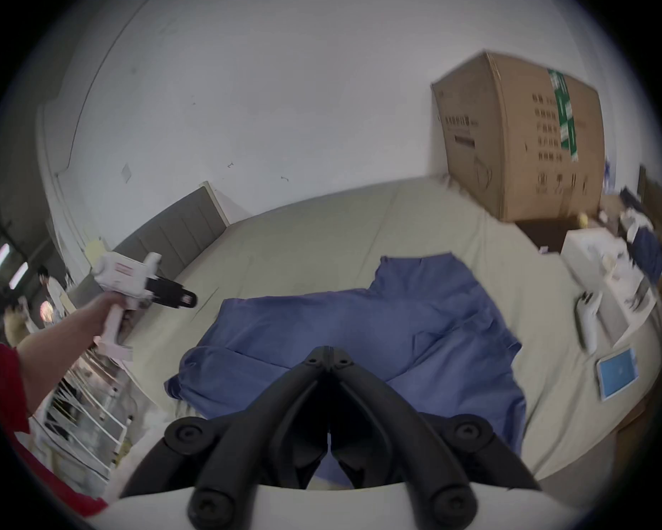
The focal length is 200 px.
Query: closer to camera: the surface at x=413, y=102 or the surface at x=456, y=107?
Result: For the surface at x=413, y=102 versus the surface at x=456, y=107, closer to the camera is the surface at x=456, y=107.
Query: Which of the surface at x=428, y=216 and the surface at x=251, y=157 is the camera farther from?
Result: Between the surface at x=428, y=216 and the surface at x=251, y=157, the more distant from the lens is the surface at x=251, y=157.
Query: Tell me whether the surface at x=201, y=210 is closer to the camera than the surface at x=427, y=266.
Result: No
